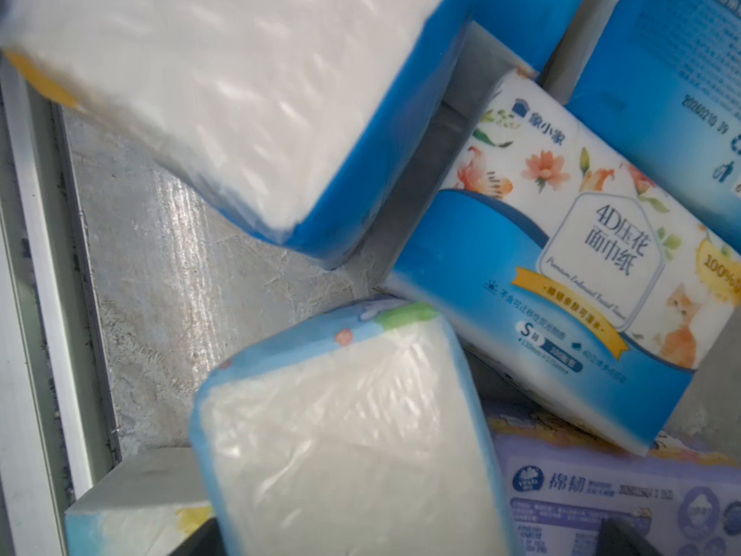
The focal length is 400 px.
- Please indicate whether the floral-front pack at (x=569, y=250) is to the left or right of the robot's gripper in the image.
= right
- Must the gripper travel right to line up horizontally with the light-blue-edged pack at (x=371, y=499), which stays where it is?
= no
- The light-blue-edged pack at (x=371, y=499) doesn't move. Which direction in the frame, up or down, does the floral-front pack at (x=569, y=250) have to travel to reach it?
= down
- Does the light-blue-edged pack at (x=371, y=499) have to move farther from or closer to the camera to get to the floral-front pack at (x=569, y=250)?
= farther
